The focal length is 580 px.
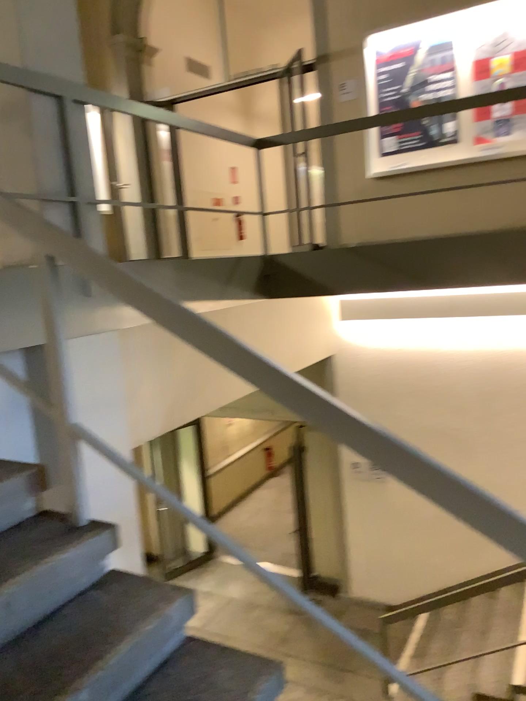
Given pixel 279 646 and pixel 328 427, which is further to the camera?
pixel 279 646

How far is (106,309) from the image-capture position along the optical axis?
3.06m

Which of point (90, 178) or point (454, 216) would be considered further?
point (454, 216)

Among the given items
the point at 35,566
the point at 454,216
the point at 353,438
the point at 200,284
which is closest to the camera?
the point at 353,438

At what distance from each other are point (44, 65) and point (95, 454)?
1.99 meters

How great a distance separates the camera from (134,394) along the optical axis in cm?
388

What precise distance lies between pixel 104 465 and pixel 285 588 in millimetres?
804

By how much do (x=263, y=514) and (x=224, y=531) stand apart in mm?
112

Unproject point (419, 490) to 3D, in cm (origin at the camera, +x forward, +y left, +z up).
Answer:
(129, -35, -33)

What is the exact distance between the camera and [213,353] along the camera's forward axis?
140 centimetres

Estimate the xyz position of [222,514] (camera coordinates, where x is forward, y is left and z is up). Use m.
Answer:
(1.64, 0.11, -0.48)

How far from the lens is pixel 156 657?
1.62 metres

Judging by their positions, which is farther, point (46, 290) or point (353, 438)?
point (46, 290)

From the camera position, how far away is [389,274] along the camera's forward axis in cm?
420

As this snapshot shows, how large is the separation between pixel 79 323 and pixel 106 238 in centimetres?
51

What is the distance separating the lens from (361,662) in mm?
1439

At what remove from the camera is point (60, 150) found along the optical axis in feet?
9.25

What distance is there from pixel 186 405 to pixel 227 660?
2.67 m

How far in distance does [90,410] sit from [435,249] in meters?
2.62

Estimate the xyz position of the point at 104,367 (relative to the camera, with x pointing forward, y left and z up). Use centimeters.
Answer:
(319, 86, -13)

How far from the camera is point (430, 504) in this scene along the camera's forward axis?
4.20 ft

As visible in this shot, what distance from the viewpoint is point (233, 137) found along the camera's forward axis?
428 cm

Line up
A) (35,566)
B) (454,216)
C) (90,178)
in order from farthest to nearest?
(454,216) > (90,178) > (35,566)
